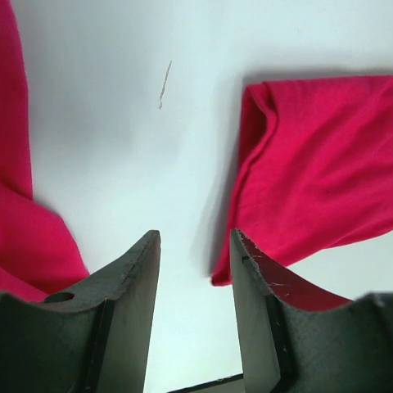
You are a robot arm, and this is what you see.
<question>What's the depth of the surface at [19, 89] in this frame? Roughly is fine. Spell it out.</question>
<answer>Fourteen centimetres</answer>
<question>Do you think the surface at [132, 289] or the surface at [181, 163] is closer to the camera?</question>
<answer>The surface at [132, 289]</answer>
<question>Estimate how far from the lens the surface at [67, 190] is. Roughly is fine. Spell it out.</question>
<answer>Eighteen centimetres</answer>
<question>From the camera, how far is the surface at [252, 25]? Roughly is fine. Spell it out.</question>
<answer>Seventeen centimetres</answer>
